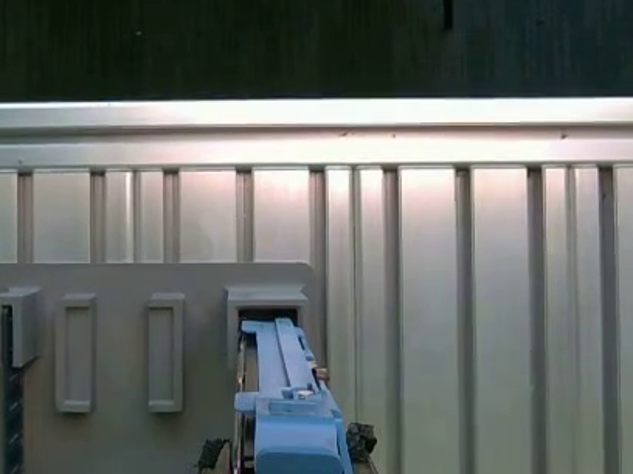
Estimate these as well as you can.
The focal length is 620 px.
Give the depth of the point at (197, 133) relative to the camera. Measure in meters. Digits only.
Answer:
0.325
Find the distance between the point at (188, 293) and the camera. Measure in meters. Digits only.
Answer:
0.317
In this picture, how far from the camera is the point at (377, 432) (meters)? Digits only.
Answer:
0.343
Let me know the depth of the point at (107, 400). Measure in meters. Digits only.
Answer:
0.313
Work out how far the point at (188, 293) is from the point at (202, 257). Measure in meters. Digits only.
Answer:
0.021
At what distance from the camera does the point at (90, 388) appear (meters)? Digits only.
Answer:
0.307
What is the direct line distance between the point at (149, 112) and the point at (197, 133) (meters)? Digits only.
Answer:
0.028
